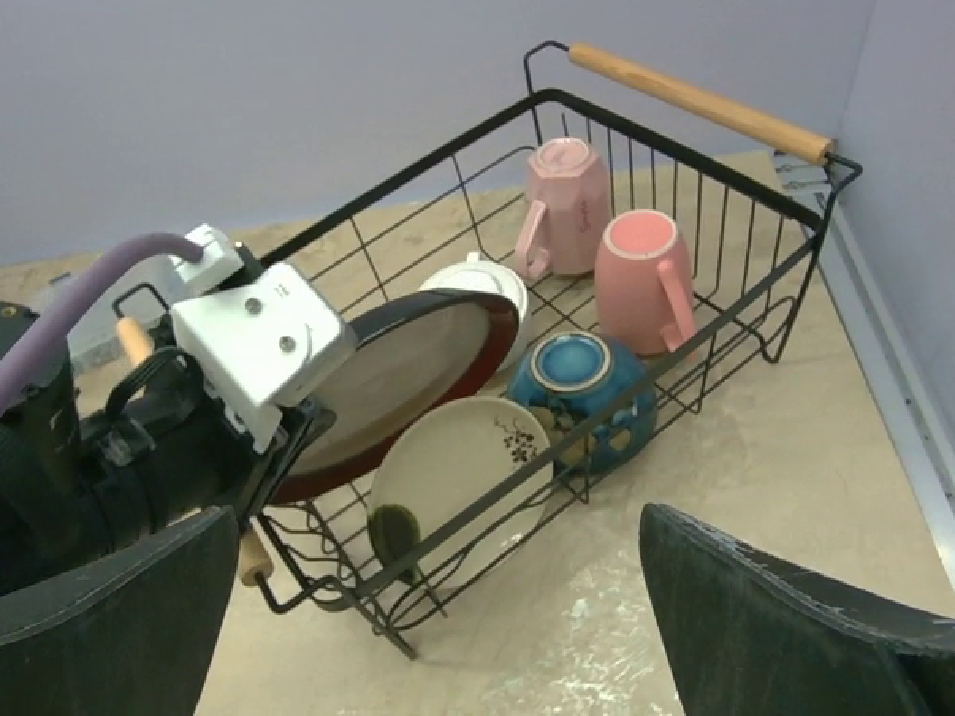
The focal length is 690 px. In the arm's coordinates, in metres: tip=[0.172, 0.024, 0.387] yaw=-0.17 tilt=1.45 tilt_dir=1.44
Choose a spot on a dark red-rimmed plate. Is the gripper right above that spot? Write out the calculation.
Dark red-rimmed plate: at (434, 336)
Spot straight below the gripper: below the image
Gap right in the image ~ -0.043 m
Gap up in the image ~ 0.203 m
Image right, in the arm's axes = (cos(yaw), sin(yaw)) = (cos(-0.17), sin(-0.17)) = (0.986, -0.169)
Image up, in the arm's axes = (-sin(yaw), cos(yaw)) = (0.169, 0.986)
Move = gap right * image right + gap up * image up = -0.043 * (0.986, -0.169) + 0.203 * (0.169, 0.986) = (-0.008, 0.207) m
New position = tip + move = (0.172, 0.024) + (-0.008, 0.207) = (0.164, 0.231) m
Distance to move = sqrt((-0.008)**2 + 0.207**2) = 0.207 m
Lined up (within 0.02 m)? 0.207 >= 0.02, so no
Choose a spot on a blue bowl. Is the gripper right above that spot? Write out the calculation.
Blue bowl: at (578, 368)
Spot straight below the gripper: below the image
Gap right in the image ~ 0.039 m
Gap up in the image ~ 0.253 m
Image right, in the arm's axes = (cos(yaw), sin(yaw)) = (cos(-0.17), sin(-0.17)) = (0.986, -0.169)
Image up, in the arm's axes = (-sin(yaw), cos(yaw)) = (0.169, 0.986)
Move = gap right * image right + gap up * image up = 0.039 * (0.986, -0.169) + 0.253 * (0.169, 0.986) = (0.081, 0.243) m
New position = tip + move = (0.172, 0.024) + (0.081, 0.243) = (0.253, 0.267) m
Distance to move = sqrt(0.081**2 + 0.243**2) = 0.256 m
Lined up (within 0.02 m)? 0.256 >= 0.02, so no
